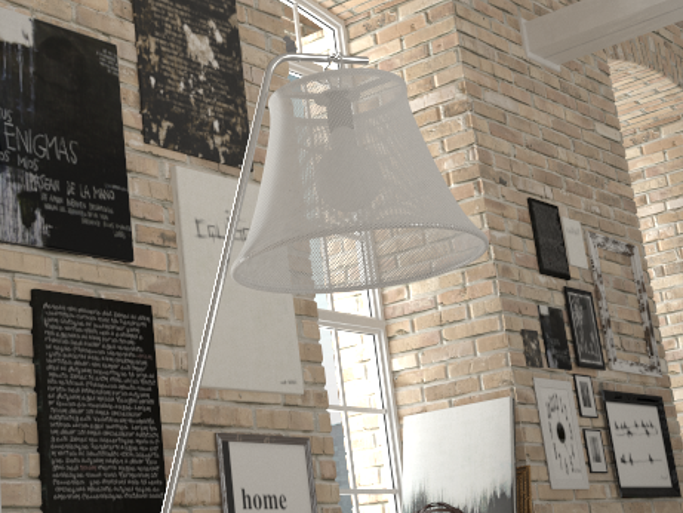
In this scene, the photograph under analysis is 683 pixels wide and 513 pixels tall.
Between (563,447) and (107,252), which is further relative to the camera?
(563,447)

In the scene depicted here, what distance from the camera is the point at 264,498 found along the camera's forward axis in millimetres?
4593

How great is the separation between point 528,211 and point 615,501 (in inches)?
58.3

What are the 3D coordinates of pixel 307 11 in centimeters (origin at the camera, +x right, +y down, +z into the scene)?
(-18, -128, 687)

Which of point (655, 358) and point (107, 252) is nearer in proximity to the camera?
point (107, 252)

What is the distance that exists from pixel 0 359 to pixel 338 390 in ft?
8.85

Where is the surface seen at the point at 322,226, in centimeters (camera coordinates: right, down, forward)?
(-3, -5, 213)

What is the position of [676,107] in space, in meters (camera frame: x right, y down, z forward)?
(2.25, -1.02, 9.23)

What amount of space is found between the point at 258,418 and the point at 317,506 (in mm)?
423

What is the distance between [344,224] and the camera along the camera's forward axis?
2120 millimetres

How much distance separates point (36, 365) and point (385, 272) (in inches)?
67.1

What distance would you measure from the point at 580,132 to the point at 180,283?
11.8 feet

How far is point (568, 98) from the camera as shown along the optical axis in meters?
7.49

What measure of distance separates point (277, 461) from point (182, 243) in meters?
0.85

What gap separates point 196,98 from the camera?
4.81 metres

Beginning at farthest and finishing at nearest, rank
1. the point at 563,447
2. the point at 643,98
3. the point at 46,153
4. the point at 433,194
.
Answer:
the point at 643,98, the point at 563,447, the point at 46,153, the point at 433,194

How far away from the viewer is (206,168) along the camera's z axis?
15.7ft

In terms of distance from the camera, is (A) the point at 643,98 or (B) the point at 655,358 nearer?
(B) the point at 655,358

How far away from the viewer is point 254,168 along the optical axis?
5005 millimetres

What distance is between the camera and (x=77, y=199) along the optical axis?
4.17 meters

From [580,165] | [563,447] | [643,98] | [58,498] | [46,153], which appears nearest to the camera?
[58,498]

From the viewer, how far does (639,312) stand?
7537mm

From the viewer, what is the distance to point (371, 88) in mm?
2290
